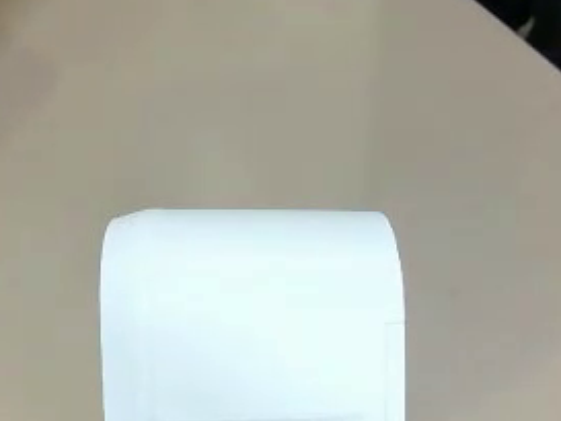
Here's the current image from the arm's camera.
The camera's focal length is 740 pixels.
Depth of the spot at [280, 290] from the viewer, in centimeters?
10 cm
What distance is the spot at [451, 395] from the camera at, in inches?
18 in
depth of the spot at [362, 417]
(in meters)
0.10 m
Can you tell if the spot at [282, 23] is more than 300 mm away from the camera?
Yes
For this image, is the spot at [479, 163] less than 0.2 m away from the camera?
No
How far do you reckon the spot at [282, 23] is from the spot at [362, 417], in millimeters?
439 mm
